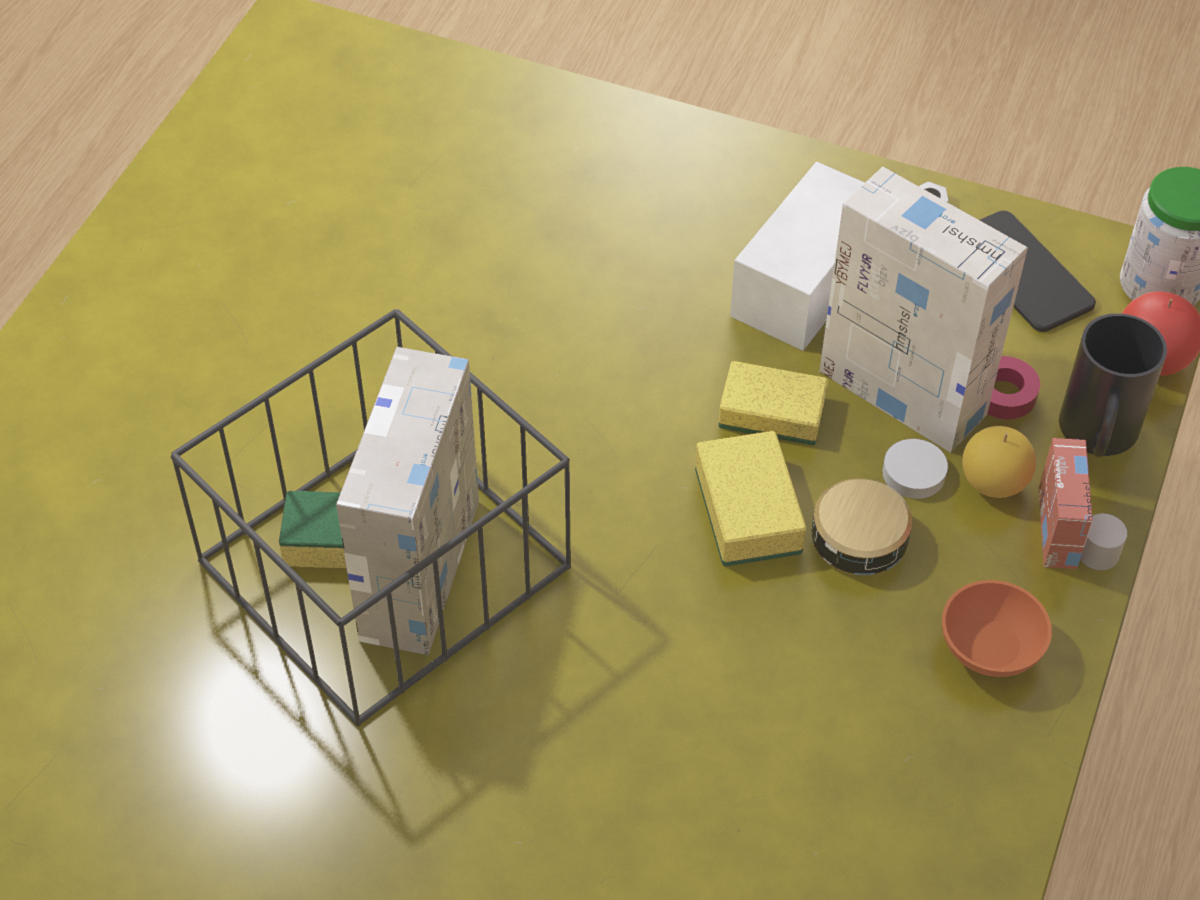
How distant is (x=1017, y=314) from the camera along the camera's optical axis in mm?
1955

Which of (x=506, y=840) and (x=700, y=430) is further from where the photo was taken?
(x=700, y=430)

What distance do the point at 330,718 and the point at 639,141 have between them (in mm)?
735

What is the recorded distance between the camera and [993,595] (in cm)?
173.1

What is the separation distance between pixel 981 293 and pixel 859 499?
0.214 meters

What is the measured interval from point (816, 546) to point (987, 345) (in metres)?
0.229

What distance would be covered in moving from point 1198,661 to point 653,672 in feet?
3.521

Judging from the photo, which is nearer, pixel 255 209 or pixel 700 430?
pixel 700 430

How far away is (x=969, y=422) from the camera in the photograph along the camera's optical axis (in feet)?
6.054

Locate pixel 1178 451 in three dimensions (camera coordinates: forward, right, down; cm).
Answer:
(272.2, 77.4, 0.2)

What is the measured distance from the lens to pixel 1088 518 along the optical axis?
1.715 meters

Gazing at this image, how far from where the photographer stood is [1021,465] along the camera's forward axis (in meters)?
1.779

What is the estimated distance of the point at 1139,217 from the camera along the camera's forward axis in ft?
6.254

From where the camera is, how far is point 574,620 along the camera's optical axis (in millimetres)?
1737

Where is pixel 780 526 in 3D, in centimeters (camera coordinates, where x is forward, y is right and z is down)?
(175.2, 15.5, 6.6)

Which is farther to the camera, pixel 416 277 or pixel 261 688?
pixel 416 277

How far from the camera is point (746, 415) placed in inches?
72.56

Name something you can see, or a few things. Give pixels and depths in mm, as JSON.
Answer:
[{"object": "box", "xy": [919, 307], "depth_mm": 1751}, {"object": "cap", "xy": [915, 468], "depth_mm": 1821}]
